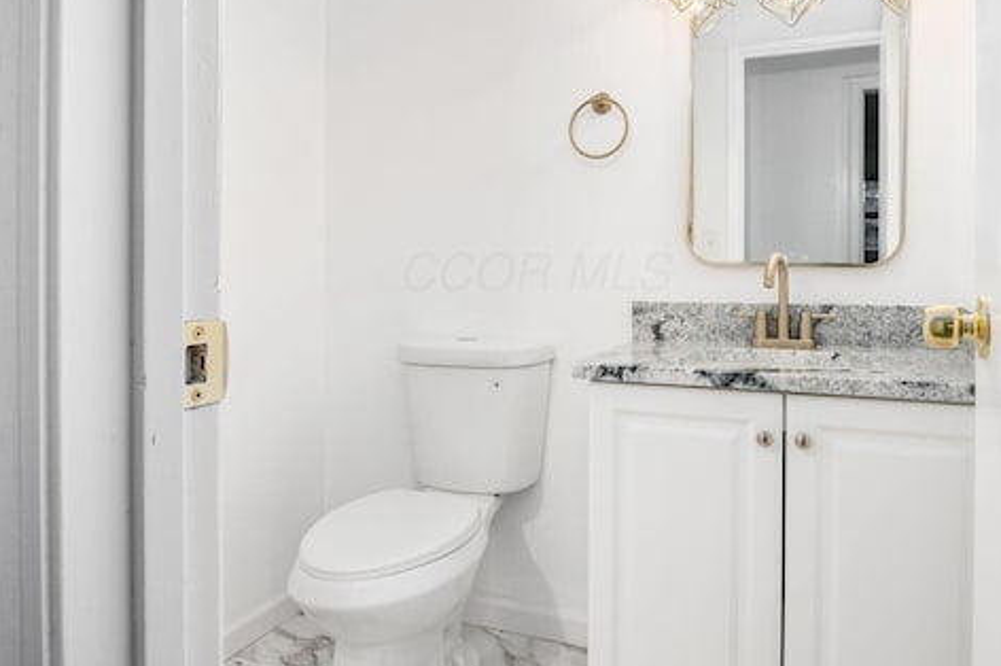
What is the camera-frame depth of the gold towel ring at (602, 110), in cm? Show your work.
Opposite edges: (599, 92), (599, 161)
Real size across the line of sight ≈ 20.0 cm
Apparent size = 161 - 92 = 69 px
Focal length ≈ 720 px
Distance from the camera = focal length * real size / apparent size = 720 * 20.0 / 69 = 208.7 cm
